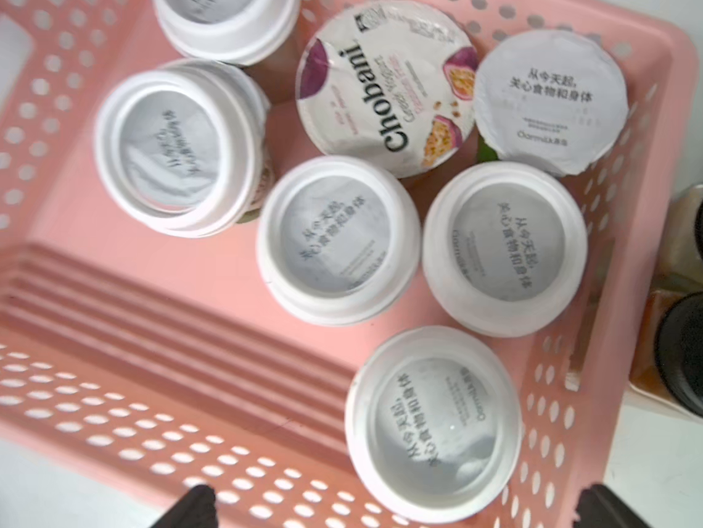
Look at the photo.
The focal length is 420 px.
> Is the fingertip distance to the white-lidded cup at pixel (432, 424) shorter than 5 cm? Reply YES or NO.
NO.
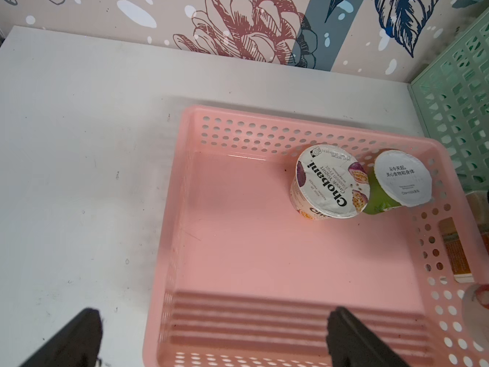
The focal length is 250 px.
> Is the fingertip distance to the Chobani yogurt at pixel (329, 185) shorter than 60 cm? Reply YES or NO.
YES.
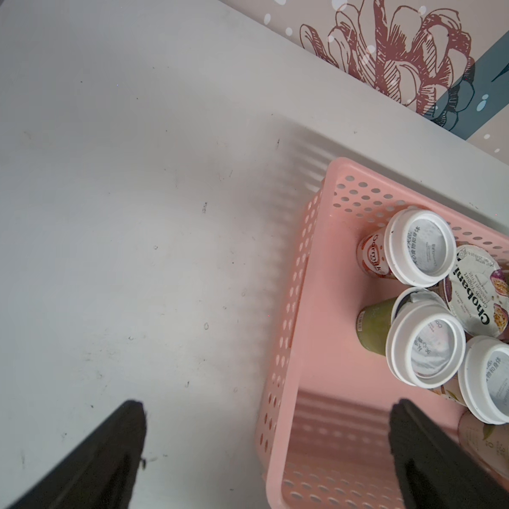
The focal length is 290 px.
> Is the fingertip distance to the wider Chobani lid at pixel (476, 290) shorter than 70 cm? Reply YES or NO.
YES.
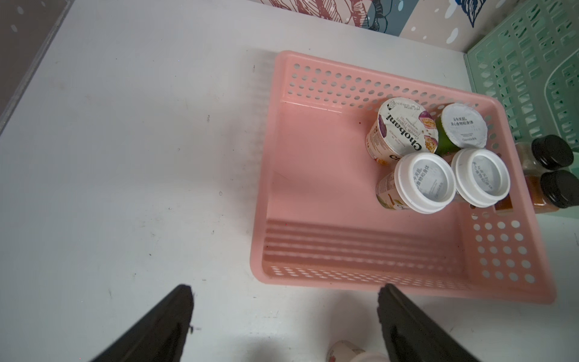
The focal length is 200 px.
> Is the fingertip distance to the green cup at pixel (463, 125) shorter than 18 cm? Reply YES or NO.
NO.
